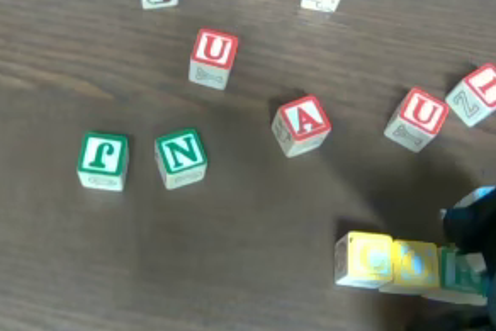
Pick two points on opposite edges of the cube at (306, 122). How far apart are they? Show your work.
Physical span ≈ 3.8 cm
Edges: (276, 138), (324, 114)
Apparent span = √((324 − 276)² + (138 − 114)²) = 54 px
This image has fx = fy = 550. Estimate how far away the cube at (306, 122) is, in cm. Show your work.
Distance = focal length × physical span / apparent span = 550 × 3.8 / 54 = 38.7 cm
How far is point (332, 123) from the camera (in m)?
0.42
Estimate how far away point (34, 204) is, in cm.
39.0
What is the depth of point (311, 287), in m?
0.38
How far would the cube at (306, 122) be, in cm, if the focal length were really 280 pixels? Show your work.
Distance = focal length × physical span / apparent span = 280 × 3.8 / 54 = 19.7 cm
